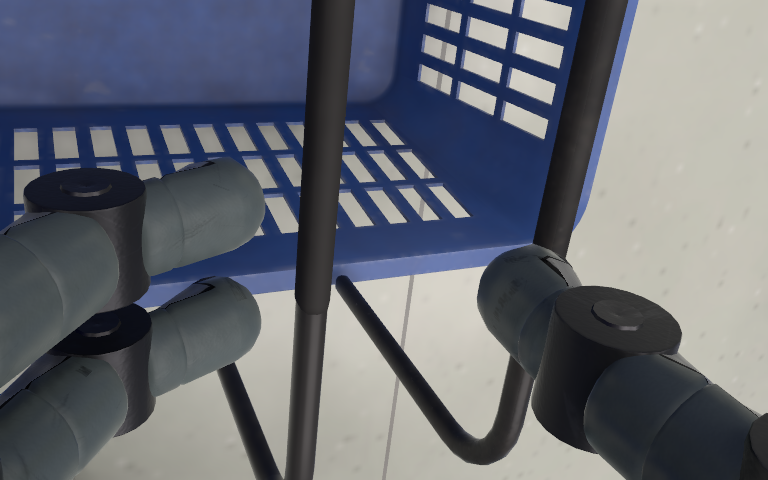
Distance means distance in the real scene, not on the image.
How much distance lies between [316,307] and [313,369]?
0.021m

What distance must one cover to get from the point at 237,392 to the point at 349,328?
43.1 centimetres

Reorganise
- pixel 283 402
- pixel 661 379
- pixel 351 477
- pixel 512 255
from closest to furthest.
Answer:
pixel 661 379 < pixel 512 255 < pixel 283 402 < pixel 351 477

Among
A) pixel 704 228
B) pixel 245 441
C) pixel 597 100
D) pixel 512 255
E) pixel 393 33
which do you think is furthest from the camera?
pixel 704 228

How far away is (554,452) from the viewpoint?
0.978m

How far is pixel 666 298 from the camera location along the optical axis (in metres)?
0.928

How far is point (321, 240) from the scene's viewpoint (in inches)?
7.41

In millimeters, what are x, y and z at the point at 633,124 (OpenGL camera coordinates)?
(268, 124, -770)

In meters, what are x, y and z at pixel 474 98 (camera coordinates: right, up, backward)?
(0.085, 0.133, -0.674)

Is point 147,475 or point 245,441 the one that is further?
point 147,475

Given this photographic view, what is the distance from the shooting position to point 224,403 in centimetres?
71.4

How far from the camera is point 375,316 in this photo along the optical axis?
37.3 cm

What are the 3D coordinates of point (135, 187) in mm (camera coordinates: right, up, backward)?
(-36, 8, -103)

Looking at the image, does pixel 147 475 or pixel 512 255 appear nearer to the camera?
pixel 512 255

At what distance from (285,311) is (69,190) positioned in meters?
0.603

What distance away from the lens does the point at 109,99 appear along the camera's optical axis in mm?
539

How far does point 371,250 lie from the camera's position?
43.0cm

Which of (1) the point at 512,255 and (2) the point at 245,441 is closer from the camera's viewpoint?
(1) the point at 512,255

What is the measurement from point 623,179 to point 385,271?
1.527ft

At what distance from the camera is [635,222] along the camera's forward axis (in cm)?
84.0

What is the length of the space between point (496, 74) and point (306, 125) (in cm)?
52.5

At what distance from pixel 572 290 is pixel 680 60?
2.406ft

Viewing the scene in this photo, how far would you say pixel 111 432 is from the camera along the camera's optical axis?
0.105m
